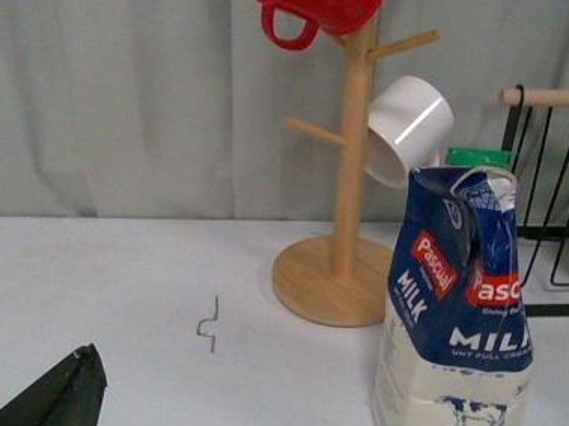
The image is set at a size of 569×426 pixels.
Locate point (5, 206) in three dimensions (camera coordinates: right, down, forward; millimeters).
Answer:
(-286, -6, 614)

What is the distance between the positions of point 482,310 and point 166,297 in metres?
0.312

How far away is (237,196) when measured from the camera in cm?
60.7

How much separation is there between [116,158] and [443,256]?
36.8 centimetres

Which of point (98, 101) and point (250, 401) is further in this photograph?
point (98, 101)

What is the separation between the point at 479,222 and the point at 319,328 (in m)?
0.247

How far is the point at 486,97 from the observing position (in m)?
0.543

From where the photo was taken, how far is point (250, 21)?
1.621 ft

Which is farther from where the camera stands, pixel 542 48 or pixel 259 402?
pixel 542 48

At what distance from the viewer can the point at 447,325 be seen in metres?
0.295

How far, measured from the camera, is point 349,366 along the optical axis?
1.497 ft

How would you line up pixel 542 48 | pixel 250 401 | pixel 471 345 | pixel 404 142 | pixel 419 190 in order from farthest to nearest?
pixel 542 48 > pixel 404 142 > pixel 250 401 > pixel 419 190 > pixel 471 345

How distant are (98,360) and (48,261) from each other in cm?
50.2

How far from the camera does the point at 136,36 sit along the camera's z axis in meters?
0.505

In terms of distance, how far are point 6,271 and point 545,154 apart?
0.508 m

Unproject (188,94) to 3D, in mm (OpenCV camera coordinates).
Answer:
(-85, -106, 538)

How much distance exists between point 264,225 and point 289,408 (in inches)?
9.51

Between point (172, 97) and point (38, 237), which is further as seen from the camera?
point (38, 237)

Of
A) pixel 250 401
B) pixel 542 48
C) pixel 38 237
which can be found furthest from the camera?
pixel 38 237

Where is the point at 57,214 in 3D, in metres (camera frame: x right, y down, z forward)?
(-0.237, 0.002, 0.627)

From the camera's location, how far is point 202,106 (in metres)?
0.546

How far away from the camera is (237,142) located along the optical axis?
0.562 m

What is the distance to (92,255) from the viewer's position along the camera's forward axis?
0.574 metres
